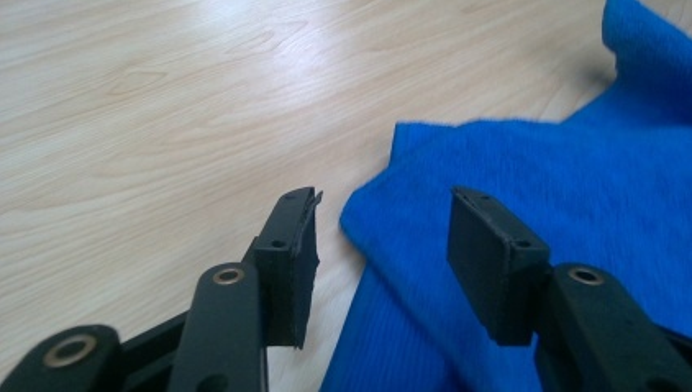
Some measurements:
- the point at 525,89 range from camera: 218 mm
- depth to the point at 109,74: 200 mm
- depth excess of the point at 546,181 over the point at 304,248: 78 mm
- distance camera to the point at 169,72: 204 mm
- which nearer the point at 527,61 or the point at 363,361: the point at 363,361
